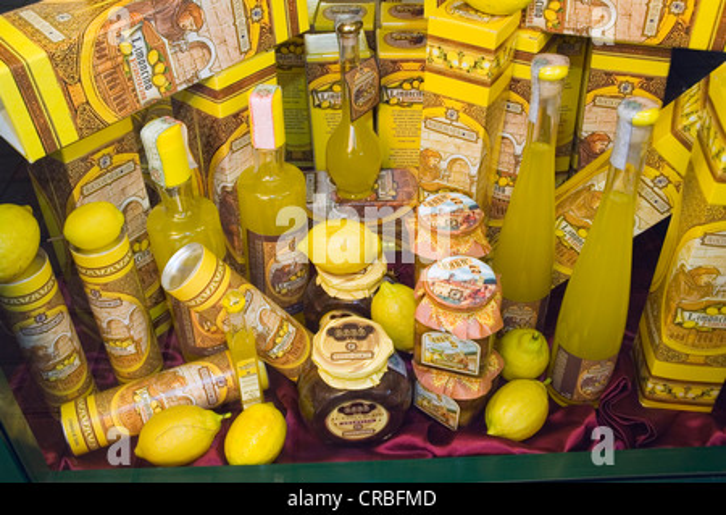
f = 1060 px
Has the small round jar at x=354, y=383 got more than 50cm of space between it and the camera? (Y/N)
Y
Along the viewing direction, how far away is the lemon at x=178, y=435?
Estimated at 98.2cm.
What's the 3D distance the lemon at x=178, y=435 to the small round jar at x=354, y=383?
approx 17.0cm
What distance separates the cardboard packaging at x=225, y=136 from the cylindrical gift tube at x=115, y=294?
Around 20.1cm.
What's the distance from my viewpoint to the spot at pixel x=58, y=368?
About 103.3cm.
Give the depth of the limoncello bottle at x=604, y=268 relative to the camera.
Looks like 99.9cm.
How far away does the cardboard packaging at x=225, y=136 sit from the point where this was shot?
109.7cm or so.
